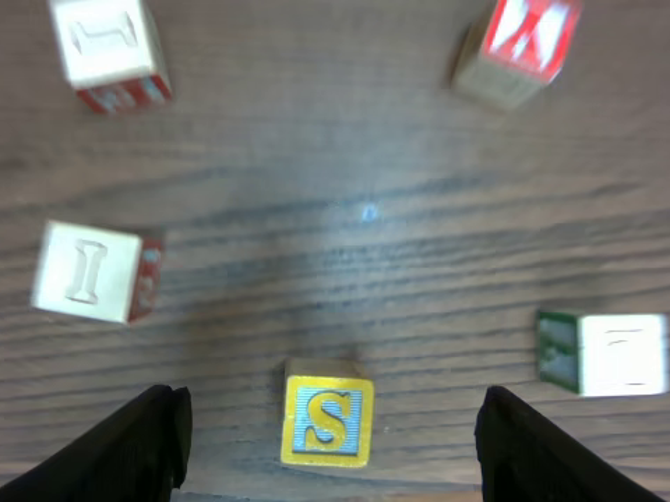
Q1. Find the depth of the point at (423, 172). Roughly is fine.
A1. ~19 centimetres

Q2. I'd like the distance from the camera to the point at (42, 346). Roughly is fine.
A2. ~17 centimetres

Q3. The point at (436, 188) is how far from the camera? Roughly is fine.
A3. ~19 centimetres

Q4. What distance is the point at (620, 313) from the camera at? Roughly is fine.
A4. ~20 centimetres

